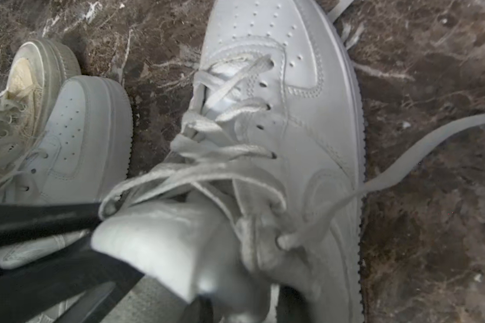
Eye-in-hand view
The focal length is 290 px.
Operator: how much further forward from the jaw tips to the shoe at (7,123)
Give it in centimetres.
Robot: Approximately 21.1 centimetres
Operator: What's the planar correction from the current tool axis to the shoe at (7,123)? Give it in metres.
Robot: 0.247 metres left, then 0.043 metres down
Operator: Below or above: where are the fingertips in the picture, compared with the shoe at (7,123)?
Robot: Below
